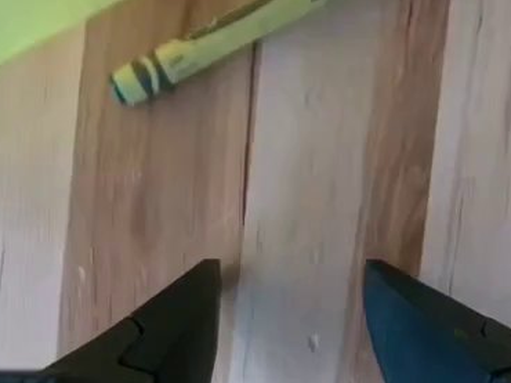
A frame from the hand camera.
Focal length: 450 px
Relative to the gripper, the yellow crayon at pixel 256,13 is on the left.
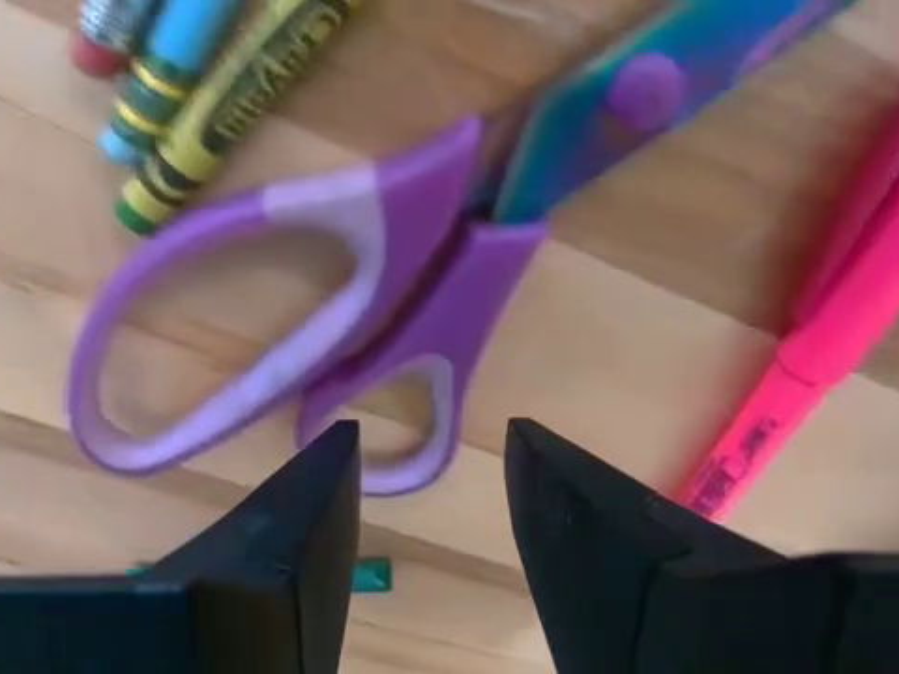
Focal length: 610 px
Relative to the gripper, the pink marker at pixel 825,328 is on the right.
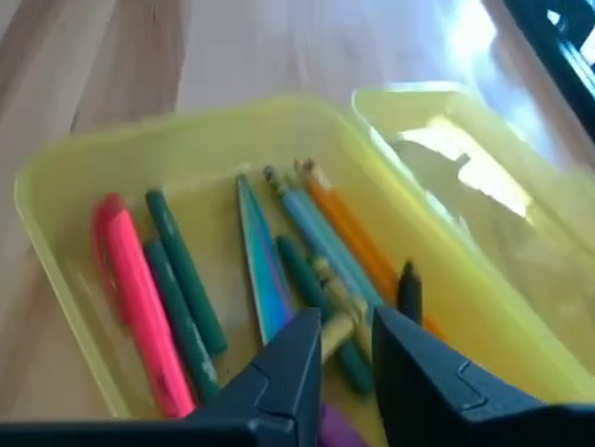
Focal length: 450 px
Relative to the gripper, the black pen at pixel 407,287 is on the right.
